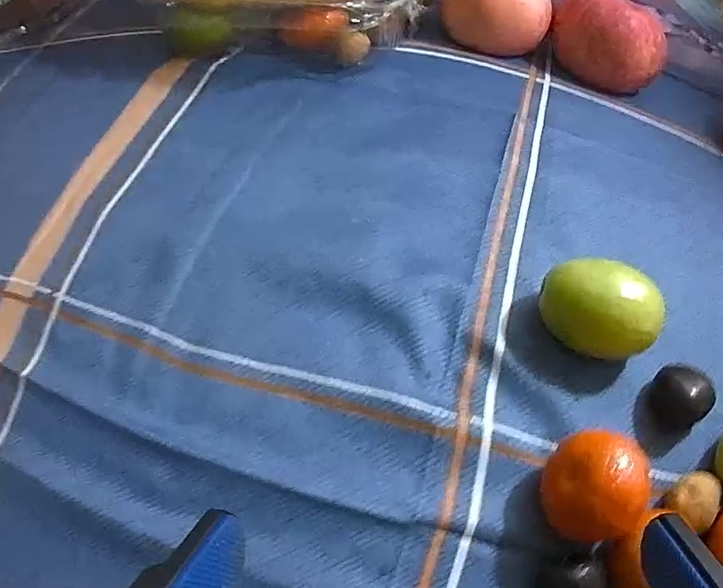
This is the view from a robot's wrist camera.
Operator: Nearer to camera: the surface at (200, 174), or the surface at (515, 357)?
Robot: the surface at (515, 357)
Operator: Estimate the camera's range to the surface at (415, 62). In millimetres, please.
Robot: 273 mm
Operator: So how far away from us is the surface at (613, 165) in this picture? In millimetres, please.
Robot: 232 mm
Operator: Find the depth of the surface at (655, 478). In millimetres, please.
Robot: 155 mm
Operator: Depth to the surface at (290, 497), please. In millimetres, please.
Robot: 156 mm
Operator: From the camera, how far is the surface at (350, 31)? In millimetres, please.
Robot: 255 mm
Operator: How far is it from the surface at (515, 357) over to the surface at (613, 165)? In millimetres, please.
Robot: 134 mm
